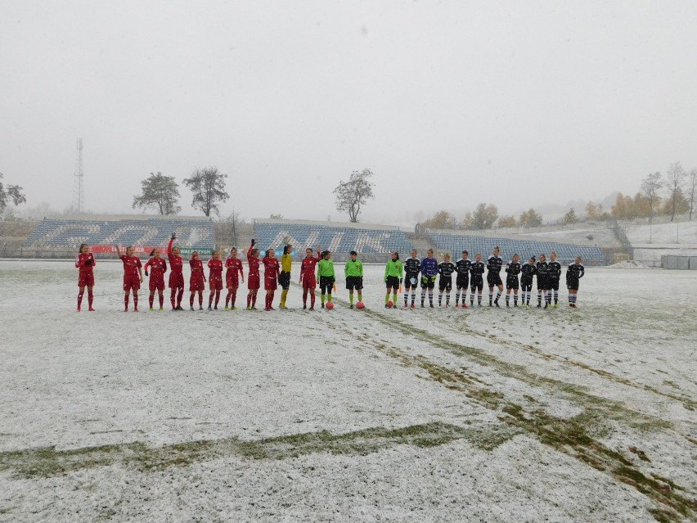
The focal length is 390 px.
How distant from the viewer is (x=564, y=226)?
61875 millimetres

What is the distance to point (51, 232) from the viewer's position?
44094 mm

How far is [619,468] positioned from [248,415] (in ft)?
10.8

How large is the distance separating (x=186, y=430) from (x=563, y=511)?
122 inches

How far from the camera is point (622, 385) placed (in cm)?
519

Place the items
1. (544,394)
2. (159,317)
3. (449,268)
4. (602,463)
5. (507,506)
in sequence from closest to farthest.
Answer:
(507,506) < (602,463) < (544,394) < (159,317) < (449,268)

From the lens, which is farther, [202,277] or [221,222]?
[221,222]

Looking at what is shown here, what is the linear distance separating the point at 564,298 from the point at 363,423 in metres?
13.7

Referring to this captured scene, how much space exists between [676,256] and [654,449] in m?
47.2

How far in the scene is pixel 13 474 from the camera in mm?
2930

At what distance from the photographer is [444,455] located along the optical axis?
3.28 meters

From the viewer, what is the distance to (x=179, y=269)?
1100 cm

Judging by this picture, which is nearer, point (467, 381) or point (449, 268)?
point (467, 381)

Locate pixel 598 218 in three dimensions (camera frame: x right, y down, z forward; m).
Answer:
(46.15, -8.01, 72.81)

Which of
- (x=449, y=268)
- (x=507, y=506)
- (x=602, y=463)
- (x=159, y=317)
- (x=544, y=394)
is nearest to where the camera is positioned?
(x=507, y=506)

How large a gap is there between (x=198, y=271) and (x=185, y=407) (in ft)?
24.7

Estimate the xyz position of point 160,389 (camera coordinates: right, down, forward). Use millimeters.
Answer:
(-2249, 1529, 4723)

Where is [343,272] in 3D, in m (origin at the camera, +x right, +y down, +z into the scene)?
(-0.36, 0.72, 26.62)

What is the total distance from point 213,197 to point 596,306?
60.9m

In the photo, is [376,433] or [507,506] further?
[376,433]

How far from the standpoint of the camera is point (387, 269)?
12.3 metres

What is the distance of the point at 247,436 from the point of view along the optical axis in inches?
139

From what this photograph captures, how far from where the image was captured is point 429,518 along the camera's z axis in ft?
8.23
